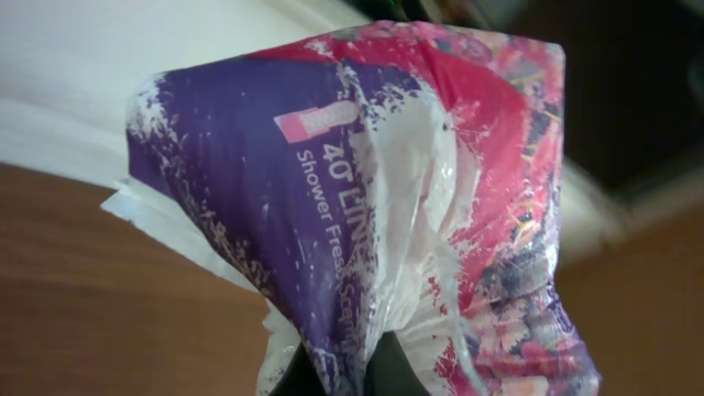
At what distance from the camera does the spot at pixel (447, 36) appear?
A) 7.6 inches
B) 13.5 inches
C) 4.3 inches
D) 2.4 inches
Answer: C)
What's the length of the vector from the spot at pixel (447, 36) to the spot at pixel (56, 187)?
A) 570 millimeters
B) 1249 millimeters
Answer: A)
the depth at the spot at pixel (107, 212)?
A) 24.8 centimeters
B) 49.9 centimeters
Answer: B)
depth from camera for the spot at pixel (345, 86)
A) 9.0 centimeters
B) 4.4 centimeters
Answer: A)
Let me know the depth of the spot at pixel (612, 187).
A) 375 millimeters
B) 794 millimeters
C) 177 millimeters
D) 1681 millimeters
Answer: B)
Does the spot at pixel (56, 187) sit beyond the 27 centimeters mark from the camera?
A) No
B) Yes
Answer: B)
